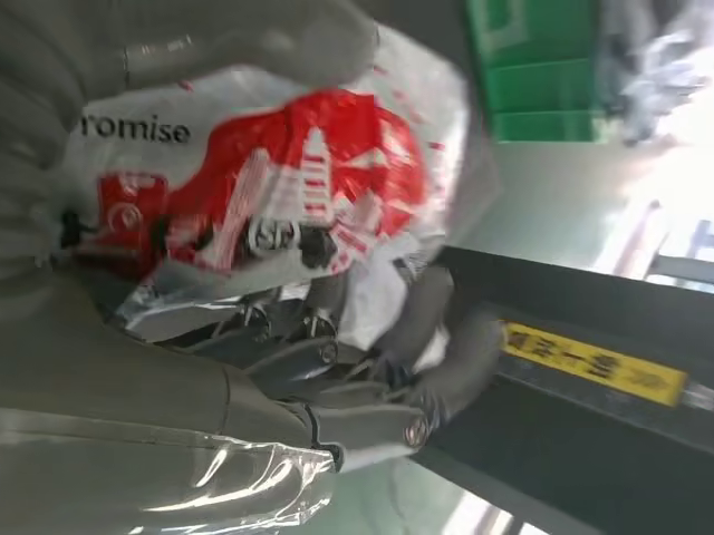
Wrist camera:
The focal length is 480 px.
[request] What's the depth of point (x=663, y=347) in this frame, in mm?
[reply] About 231 mm
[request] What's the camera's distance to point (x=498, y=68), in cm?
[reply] About 45.0 cm
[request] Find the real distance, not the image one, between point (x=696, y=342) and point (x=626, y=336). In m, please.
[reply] About 0.031 m
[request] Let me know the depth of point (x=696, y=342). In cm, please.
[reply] About 22.4 cm
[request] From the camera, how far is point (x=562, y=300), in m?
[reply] About 0.276 m
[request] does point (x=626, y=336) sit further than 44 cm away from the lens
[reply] No
